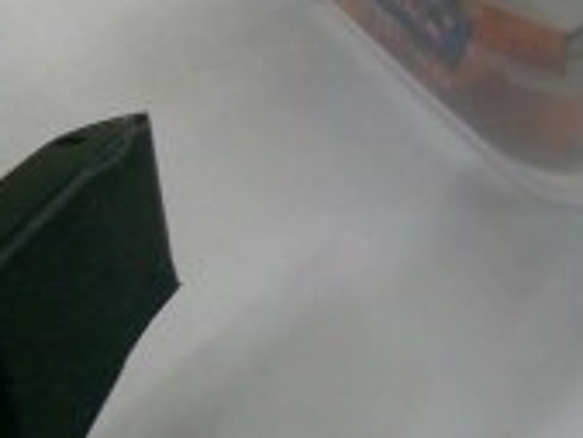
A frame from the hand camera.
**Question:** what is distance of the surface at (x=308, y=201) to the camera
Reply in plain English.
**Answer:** Its depth is about 0.144 metres.

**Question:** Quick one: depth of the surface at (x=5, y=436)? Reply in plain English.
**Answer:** That's 0.081 metres.

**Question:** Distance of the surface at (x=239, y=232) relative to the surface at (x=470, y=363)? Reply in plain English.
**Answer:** Roughly 0.048 metres.

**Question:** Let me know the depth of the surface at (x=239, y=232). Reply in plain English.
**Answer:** The surface at (x=239, y=232) sits about 0.140 metres away.

